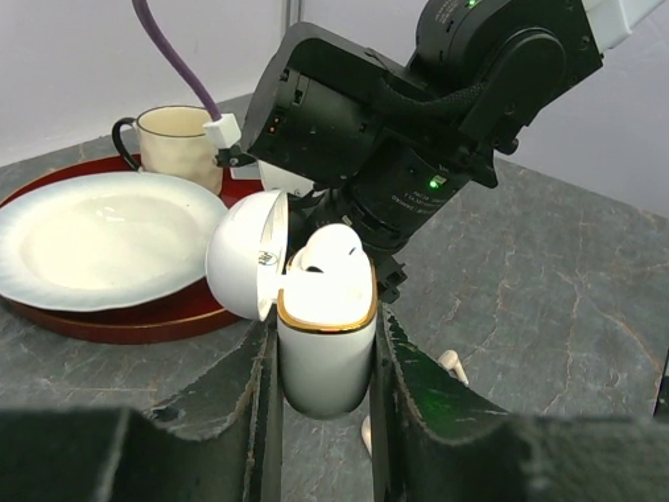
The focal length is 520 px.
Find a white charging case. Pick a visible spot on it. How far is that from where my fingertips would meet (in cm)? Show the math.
Where the fingertips would meet: pixel (331, 317), depth ≈ 14.9 cm
White charging case: pixel (327, 316), depth ≈ 10.9 cm
Ahead = object depth − fingertip depth = 10.9 − 14.9 = -4.0 cm
Right of the fingertips ≈ 0.0 cm
Down from the fingertips ≈ -0.5 cm
Total distance = √(ahead² + right² + down²) = √((-4.0)² + 0.0² + (-0.5)²) = 4.0 cm
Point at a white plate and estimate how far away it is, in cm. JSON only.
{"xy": [111, 239], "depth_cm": 47.8}
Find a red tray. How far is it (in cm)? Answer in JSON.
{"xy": [190, 312], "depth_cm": 43.2}
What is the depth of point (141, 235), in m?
0.489
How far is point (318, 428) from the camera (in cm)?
36.1
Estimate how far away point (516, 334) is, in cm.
46.3
